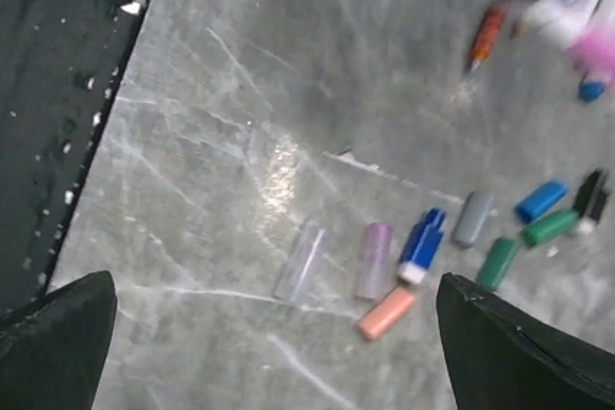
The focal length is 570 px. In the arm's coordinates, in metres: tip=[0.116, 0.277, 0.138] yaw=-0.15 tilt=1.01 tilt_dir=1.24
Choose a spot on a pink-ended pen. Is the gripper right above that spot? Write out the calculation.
Pink-ended pen: pixel (595, 57)
Spot straight below the gripper: (210, 285)
Offset right in the image ≈ 0.118 m
Offset up in the image ≈ 0.080 m
Image right, in the arm's axes = (cos(yaw), sin(yaw)) = (cos(-0.15), sin(-0.15)) = (0.989, -0.149)
Image up, in the arm's axes = (-sin(yaw), cos(yaw)) = (0.149, 0.989)
Move = offset right × image right + offset up × image up = 0.118 × (0.989, -0.149) + 0.080 × (0.149, 0.989) = (0.129, 0.062) m
New position = tip + move = (0.116, 0.277) + (0.129, 0.062) = (0.245, 0.339) m
Length of the move = √(0.129² + 0.062²) = 0.143 m
Lined up (within 0.02 m)? 0.143 ≥ 0.02, so no
